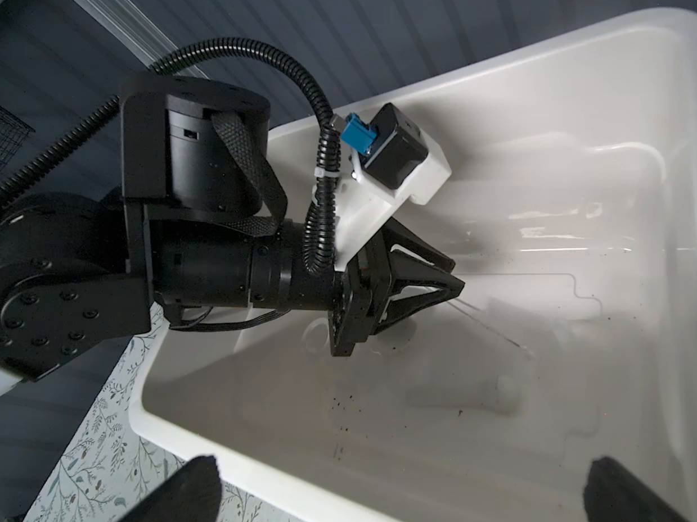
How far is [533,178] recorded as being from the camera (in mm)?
258

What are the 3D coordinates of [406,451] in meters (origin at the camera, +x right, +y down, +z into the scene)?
(0.051, 0.152, 0.319)

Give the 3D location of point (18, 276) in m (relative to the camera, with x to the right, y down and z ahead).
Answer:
(-0.143, 0.007, 0.190)

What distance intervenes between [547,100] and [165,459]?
0.555 meters

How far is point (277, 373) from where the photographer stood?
0.342 meters

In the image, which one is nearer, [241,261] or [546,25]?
[241,261]

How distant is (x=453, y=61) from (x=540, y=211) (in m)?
0.248

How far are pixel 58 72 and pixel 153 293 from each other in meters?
0.614

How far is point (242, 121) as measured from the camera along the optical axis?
0.193 metres

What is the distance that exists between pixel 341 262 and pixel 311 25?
0.406 metres

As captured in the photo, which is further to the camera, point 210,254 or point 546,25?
point 546,25

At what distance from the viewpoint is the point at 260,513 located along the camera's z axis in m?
0.384

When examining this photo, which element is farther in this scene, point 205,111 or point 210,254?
point 210,254

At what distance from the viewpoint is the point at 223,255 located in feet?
0.731

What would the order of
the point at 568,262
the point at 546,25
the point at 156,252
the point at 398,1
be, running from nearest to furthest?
the point at 156,252, the point at 568,262, the point at 546,25, the point at 398,1

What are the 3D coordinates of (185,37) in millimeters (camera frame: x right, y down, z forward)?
(-265, -350, 681)

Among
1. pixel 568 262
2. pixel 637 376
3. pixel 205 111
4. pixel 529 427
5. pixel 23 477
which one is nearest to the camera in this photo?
pixel 205 111

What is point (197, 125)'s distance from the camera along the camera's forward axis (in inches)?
7.42

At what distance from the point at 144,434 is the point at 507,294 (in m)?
0.281

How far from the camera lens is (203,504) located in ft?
0.303

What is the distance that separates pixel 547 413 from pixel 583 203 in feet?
0.487

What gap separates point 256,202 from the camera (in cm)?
21.5

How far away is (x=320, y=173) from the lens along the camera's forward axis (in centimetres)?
19.3
